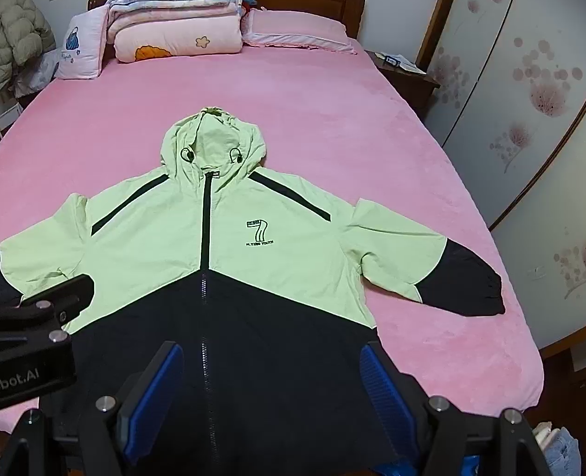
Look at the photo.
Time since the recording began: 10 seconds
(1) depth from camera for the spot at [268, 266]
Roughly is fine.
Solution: 47 cm from the camera.
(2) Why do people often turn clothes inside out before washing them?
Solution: It helps protect the colours and any prints on the outside from fading and rubbing.
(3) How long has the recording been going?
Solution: The recording has been going for 10 seconds.
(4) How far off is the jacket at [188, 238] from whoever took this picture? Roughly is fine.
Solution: The depth is 48 cm.
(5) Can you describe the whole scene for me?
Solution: A light green and black hooded jacket is spread out on a bed with a pink sheet, with pillows and folded bedding at the far end. Pale panels with a floral pattern stand on the right. Black and blue gripper parts show along the bottom and left of the view.
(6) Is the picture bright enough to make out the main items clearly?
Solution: Yes, the scene is evenly lit and the main items are easy to make out.
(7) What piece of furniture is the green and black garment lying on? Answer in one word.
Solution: Bed
